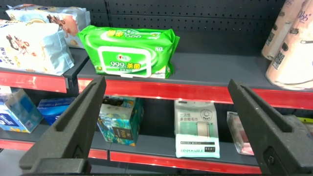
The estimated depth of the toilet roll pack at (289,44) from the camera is 332 mm.
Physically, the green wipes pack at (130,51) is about 186 mm in length.
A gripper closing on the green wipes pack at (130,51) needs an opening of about 104 mm.
